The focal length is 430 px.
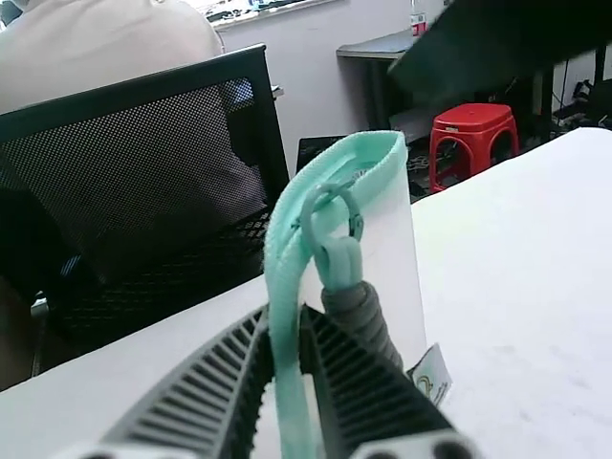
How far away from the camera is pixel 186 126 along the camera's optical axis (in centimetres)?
69.7

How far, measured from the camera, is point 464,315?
341 millimetres

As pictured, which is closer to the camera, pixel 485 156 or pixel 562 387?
pixel 562 387

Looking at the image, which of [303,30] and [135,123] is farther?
[303,30]

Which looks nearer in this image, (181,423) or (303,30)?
(181,423)

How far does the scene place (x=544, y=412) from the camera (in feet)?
0.862

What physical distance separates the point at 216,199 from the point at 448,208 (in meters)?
0.456

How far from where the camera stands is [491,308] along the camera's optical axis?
0.339 meters

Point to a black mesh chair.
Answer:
(143, 162)

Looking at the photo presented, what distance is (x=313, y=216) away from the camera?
0.124 metres

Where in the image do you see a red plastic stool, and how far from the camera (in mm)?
(473,135), 1831 mm

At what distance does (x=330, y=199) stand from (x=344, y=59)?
253.2 centimetres

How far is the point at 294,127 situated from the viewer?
251.2cm

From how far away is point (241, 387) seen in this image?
0.096 meters

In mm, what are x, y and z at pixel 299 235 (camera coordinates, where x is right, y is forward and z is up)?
(-2, 124, -2)

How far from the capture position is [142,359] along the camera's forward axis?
0.404m

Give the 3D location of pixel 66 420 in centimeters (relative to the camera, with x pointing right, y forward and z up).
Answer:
(-20.4, 36.7, -16.3)

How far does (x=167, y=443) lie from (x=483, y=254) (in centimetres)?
36.1

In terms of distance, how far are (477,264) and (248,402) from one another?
12.96 inches
